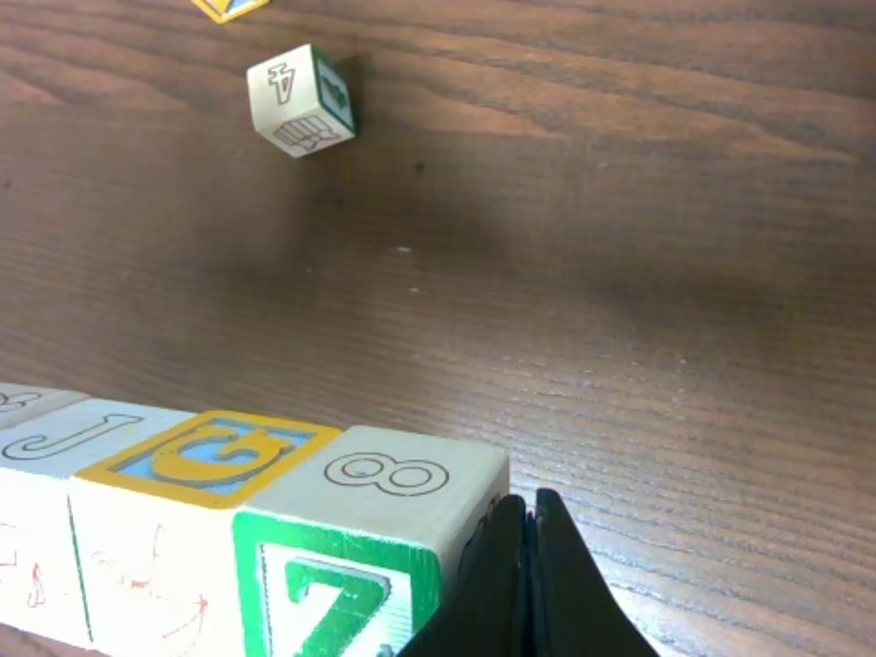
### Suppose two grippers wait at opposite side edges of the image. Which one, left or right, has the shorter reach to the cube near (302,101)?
left

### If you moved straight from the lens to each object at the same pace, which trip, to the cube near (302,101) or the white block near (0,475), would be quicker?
the white block

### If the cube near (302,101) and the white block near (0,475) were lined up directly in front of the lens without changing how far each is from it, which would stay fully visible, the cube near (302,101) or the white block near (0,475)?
the white block

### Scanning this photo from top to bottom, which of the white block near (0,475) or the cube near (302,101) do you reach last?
the white block

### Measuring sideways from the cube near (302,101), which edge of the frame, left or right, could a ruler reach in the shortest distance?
left

